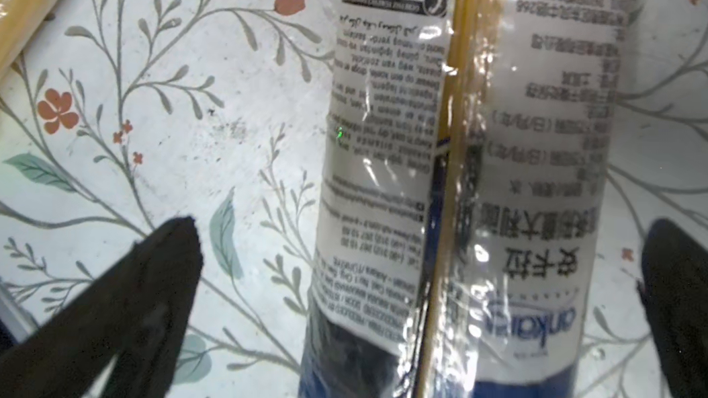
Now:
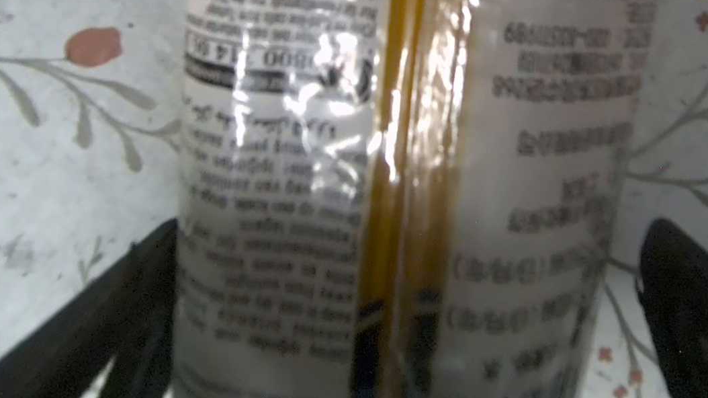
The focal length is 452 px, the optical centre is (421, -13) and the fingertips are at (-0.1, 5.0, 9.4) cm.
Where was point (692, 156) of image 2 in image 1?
[691, 100]
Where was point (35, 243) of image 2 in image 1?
[247, 123]
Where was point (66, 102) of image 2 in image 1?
[272, 36]
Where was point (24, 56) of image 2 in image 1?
[252, 8]
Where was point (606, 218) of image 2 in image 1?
[599, 110]
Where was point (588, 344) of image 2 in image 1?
[595, 205]
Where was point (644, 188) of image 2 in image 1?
[652, 122]
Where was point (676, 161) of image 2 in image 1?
[677, 103]
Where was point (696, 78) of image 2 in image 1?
[691, 39]
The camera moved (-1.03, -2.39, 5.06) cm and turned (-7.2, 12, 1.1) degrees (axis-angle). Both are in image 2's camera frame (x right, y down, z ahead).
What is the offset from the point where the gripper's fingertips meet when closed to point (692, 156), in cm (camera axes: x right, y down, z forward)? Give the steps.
Match in image 1: (691, 100)
Lens distortion: small
Without the rotation = (691, 100) rotated by (7.2, -12, -1.1) degrees = (573, 30)
Parallax in y = 30 − 156 = -126 px
Pixels from centre = 30 − (-13) = 43 px
Depth = (focal length × move down − pixels from centre × move ahead) ÷ parallax = (452 × (-2.39) − 43 × 5.06) ÷ (-126) = (-1080.28 − 217.58) ÷ (-126) = -1297.86 ÷ (-126) = 10.3 cm
Right of the camera ≈ 6.2 cm
Down from the camera ≈ 3.6 cm
Offset = (right, down, depth) − fingertips = (6.2, 3.6, 10.3) − (-0.1, 5.0, 9.4) = (6.3, -1.4, 0.9) cm
If I closed now, would that point be between the fingertips? no
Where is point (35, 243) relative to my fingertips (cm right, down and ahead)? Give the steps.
Match in image 1: (247, 123)
Lens distortion: small
Without the rotation = (247, 123) rotated by (7.2, -12, -1.1) degrees = (137, 79)
Parallax in y = 79 − 243 = -164 px
Pixels from centre = 79 − (-13) = 92 px
Depth = (focal length × move down − pixels from centre × move ahead) ÷ parallax = (452 × (-2.39) − 92 × 5.06) ÷ (-164) = (-1080.28 − 465.52) ÷ (-164) = -1545.8 ÷ (-164) = 9.4 cm
Right of the camera ≈ -8.1 cm
Down from the camera ≈ 5.0 cm
Offset = (right, down, depth) − fingertips = (-8.1, 5.0, 9.4) − (-0.1, 5.0, 9.4) = (-8.0, 0.0, 0.0) cm
If I closed now, would that point be between the fingertips? no
